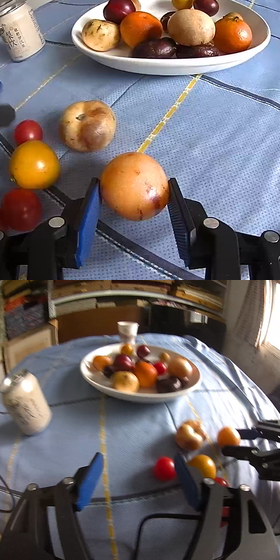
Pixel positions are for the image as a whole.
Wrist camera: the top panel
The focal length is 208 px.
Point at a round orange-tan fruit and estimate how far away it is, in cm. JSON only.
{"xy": [135, 186], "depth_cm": 10.5}
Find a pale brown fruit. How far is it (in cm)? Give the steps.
Pixel: (88, 125)
Edge pixels: (59, 127), (116, 125)
Apparent size = sqrt((116 - 59)^2 + (127 - 125)^2) = 57 px
Actual size: about 4.3 cm
Depth = focal length * actual size / apparent size = 208 * 4.3 / 57 = 15.7 cm
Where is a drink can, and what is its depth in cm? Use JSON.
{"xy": [19, 33], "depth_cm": 25.3}
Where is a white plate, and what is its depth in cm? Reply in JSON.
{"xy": [167, 66], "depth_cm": 16.3}
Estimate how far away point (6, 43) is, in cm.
26.2
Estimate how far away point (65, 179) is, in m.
0.150
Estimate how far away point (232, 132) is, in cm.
15.4
